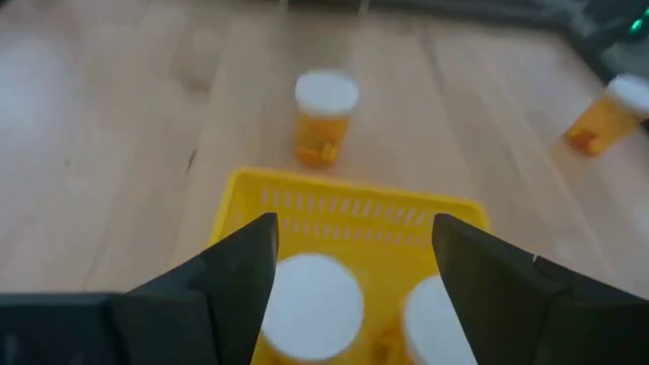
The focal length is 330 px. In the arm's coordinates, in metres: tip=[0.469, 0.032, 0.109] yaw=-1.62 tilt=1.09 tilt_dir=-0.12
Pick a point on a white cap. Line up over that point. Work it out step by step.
White cap: pixel (311, 322)
Spot straight below the gripper: (334, 293)
Gap right in the picture: about -0.009 m
Gap up in the picture: about -0.012 m
Picture right, in the arm's axes = (cos(yaw), sin(yaw)) = (cos(-1.62), sin(-1.62)) = (-0.049, -0.999)
Picture up, in the arm's axes = (-sin(yaw), cos(yaw)) = (0.999, -0.049)
Move = gap right * picture right + gap up * picture up = -0.009 * (-0.049, -0.999) + (-0.012) * (0.999, -0.049) = (-0.012, 0.010) m
Goal = tip + move = (0.469, 0.032) + (-0.012, 0.010) = (0.457, 0.042) m
Distance to move = sqrt((-0.012)^2 + 0.010^2) = 0.016 m
Lined up already (within 0.02 m)? 0.016 < 0.02, so yes
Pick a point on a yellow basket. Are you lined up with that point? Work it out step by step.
Yellow basket: pixel (363, 224)
Spot straight below the gripper: (334, 293)
Gap right in the picture: about 0.027 m
Gap up in the picture: about 0.064 m
Picture right, in the arm's axes = (cos(yaw), sin(yaw)) = (cos(-1.62), sin(-1.62)) = (-0.049, -0.999)
Picture up, in the arm's axes = (-sin(yaw), cos(yaw)) = (0.999, -0.049)
Move = gap right * picture right + gap up * picture up = 0.027 * (-0.049, -0.999) + 0.064 * (0.999, -0.049) = (0.063, -0.030) m
Goal = tip + move = (0.469, 0.032) + (0.063, -0.030) = (0.532, 0.002) m
Distance to move = sqrt(0.063^2 + (-0.030)^2) = 0.070 m
Lined up (within 0.02 m)? 0.070 >= 0.02, so no
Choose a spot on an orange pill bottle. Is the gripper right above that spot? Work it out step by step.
Orange pill bottle: pixel (611, 118)
Spot straight below the gripper: (334, 293)
Gap right in the picture: about 0.269 m
Gap up in the picture: about 0.191 m
Picture right, in the arm's axes = (cos(yaw), sin(yaw)) = (cos(-1.62), sin(-1.62)) = (-0.049, -0.999)
Picture up, in the arm's axes = (-sin(yaw), cos(yaw)) = (0.999, -0.049)
Move = gap right * picture right + gap up * picture up = 0.269 * (-0.049, -0.999) + 0.191 * (0.999, -0.049) = (0.178, -0.278) m
Goal = tip + move = (0.469, 0.032) + (0.178, -0.278) = (0.647, -0.246) m
Distance to move = sqrt(0.178^2 + (-0.278)^2) = 0.330 m
Lined up (within 0.02 m)? 0.330 >= 0.02, so no
